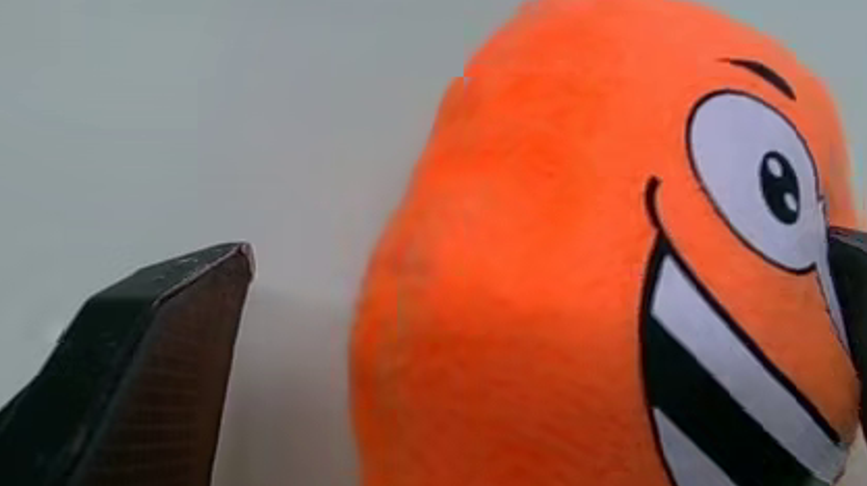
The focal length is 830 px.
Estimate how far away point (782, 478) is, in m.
0.080
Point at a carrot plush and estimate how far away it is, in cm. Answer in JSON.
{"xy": [603, 383], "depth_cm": 7.5}
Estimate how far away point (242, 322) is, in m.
0.100
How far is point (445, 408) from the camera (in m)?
0.078
